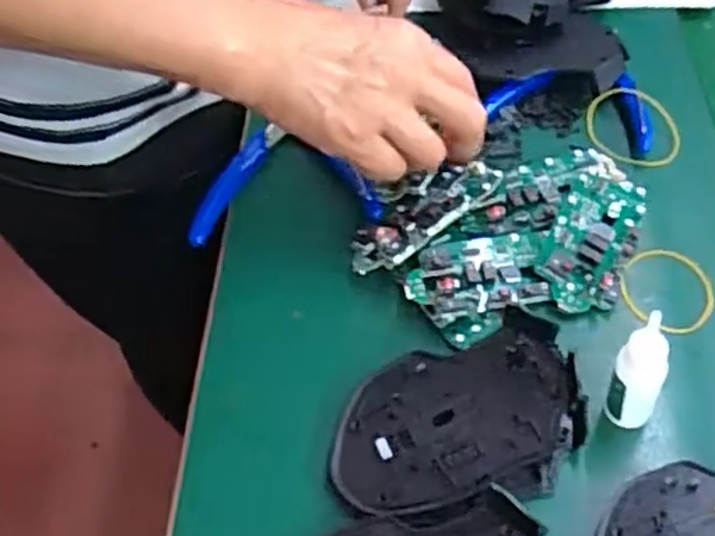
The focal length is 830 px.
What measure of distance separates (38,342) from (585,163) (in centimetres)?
110.8

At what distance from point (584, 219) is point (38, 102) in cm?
31.0

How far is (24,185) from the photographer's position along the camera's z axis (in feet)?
1.97

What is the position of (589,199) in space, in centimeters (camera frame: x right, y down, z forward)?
(13.2, -3.9, 45.5)

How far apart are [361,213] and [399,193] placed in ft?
0.08

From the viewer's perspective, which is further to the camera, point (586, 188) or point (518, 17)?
point (518, 17)

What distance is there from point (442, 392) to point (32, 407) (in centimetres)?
106.4

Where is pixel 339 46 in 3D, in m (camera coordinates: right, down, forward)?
(-0.007, -0.108, 0.407)

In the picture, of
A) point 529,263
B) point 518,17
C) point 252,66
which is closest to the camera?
point 252,66

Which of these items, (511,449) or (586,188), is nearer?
(511,449)

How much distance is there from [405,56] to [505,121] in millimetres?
125

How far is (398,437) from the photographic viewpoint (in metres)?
0.38

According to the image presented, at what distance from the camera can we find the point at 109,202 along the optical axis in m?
0.60

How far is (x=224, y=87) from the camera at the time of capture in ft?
1.32

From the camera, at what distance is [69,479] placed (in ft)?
4.10

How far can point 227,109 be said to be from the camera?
0.56m

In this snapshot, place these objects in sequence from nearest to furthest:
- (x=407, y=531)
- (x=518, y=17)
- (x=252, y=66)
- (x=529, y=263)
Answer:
1. (x=407, y=531)
2. (x=252, y=66)
3. (x=529, y=263)
4. (x=518, y=17)

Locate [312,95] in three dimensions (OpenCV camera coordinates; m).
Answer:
(-0.020, -0.084, 0.408)

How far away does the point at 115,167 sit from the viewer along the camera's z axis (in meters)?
0.58

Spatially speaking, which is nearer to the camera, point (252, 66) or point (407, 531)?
point (407, 531)

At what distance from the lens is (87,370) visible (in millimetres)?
1321

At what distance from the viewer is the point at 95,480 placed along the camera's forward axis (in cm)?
125.1

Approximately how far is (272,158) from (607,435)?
26.8 cm
